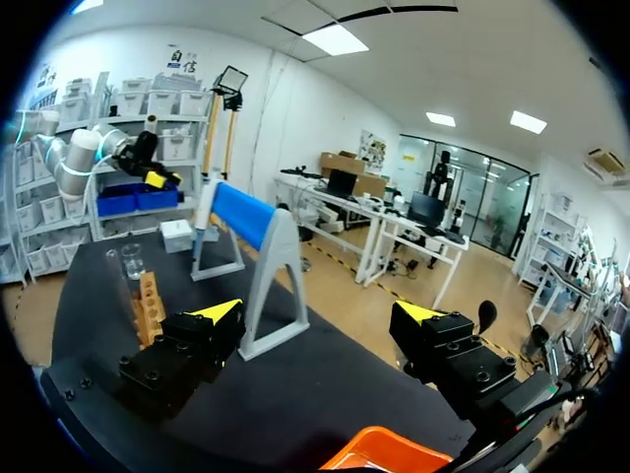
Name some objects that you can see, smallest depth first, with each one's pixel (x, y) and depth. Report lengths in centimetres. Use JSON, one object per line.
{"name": "white box", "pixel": [177, 235], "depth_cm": 57.1}
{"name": "white storage bin", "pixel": [191, 102], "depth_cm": 132.7}
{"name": "blue plastic bin", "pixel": [149, 197], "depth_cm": 133.1}
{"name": "white storage bin", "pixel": [176, 147], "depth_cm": 140.9}
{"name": "black laptop", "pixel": [341, 184], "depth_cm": 223.2}
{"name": "cardboard box", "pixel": [329, 161], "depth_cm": 323.1}

